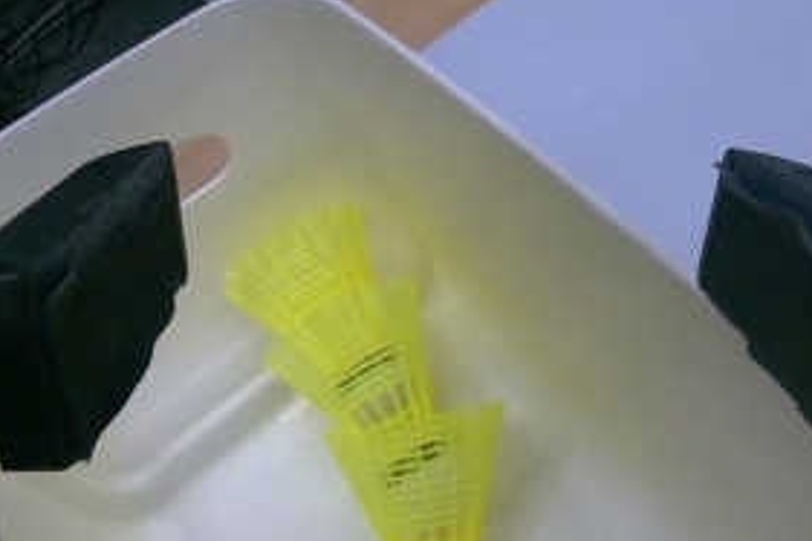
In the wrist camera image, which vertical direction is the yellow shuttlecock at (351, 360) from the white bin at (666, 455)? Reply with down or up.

Up.

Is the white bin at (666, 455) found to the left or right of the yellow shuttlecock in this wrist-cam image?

Right.

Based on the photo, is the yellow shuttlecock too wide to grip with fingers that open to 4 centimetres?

Yes.

